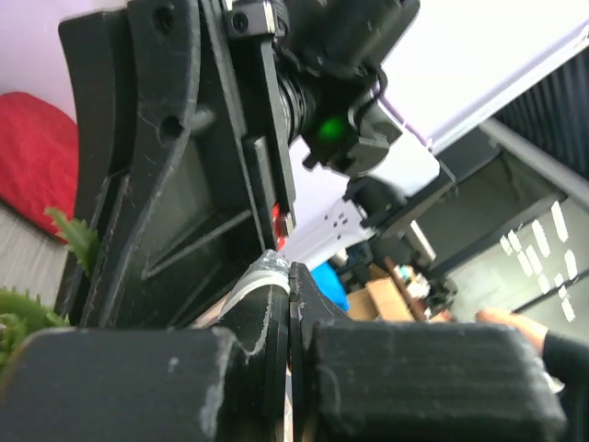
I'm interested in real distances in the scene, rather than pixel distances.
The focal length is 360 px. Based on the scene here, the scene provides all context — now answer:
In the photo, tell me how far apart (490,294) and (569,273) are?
81.5 centimetres

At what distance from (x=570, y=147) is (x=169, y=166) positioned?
4.529m

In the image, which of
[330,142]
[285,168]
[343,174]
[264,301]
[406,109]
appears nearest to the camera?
[264,301]

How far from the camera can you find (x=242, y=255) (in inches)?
5.90

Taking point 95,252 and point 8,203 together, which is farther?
point 8,203

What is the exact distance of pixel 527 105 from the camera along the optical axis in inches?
147.14

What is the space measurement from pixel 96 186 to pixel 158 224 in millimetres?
24

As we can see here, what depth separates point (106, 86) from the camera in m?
0.117

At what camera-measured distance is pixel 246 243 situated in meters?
0.147

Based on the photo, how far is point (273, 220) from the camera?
5.83 inches

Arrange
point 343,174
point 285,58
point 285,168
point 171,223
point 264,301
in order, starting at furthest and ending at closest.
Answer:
point 343,174 → point 285,58 → point 285,168 → point 171,223 → point 264,301

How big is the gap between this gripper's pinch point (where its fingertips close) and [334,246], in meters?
0.361

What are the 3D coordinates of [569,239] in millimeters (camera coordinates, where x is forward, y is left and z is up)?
(3854, -2955, -181)

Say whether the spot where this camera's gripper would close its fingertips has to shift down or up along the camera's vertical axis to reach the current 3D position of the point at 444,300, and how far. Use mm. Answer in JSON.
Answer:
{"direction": "down", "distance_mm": 803}

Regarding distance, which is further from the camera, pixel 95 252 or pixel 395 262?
pixel 395 262

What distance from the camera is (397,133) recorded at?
0.275 m

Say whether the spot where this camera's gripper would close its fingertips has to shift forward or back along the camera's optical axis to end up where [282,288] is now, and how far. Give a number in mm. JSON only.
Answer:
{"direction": "back", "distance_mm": 41}

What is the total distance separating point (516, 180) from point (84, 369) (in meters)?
4.947

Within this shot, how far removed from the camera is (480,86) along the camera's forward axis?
2.546 ft

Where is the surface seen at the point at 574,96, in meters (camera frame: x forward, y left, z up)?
(3.092, -2.418, 1.097)

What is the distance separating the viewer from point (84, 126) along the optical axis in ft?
0.398

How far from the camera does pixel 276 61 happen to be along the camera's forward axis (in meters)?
0.184

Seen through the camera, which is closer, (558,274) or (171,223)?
(171,223)

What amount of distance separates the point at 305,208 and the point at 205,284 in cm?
76.4

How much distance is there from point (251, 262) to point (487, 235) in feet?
14.551

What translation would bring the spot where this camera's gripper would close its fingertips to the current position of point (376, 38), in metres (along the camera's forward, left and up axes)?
(0.044, -0.047, 0.118)

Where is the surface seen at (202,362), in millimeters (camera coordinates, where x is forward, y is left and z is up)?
(32, 8, -12)
